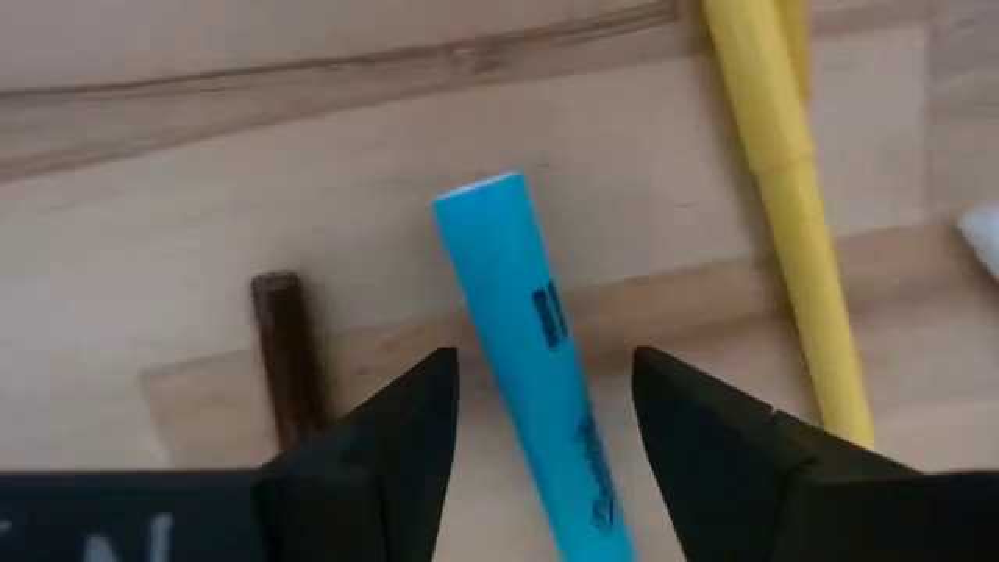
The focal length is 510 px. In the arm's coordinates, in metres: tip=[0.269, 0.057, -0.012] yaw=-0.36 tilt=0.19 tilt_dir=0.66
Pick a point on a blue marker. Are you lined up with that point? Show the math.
Blue marker: at (537, 389)
Where the gripper would land: (550, 373)
Error right in the image ≈ -0.004 m
Error up in the image ≈ 0.003 m
Image right, in the arm's axes = (cos(yaw), sin(yaw)) = (cos(-0.36), sin(-0.36)) = (0.936, -0.352)
Image up, in the arm's axes = (-sin(yaw), cos(yaw)) = (0.352, 0.936)
Move = error right * image right + error up * image up = -0.004 * (0.936, -0.352) + 0.003 * (0.352, 0.936) = (-0.003, 0.004) m
Target = tip + move = (0.269, 0.057) + (-0.003, 0.004) = (0.266, 0.061) m
Distance to move = sqrt((-0.003)^2 + 0.004^2) = 0.005 m
Lined up (within 0.02 m)? 0.005 < 0.02, so yes
